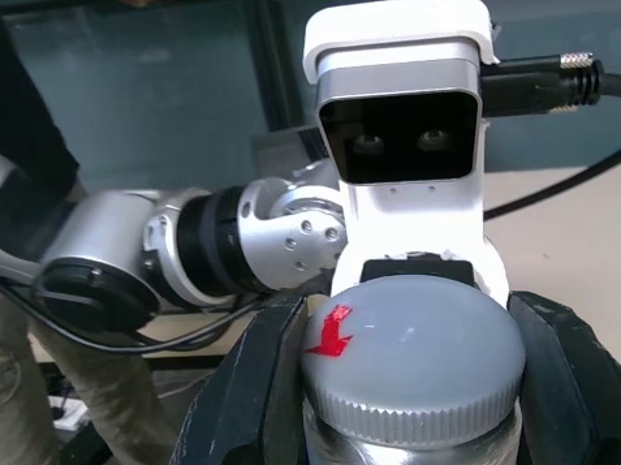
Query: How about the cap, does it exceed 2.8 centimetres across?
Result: yep
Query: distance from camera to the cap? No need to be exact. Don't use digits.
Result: eleven centimetres
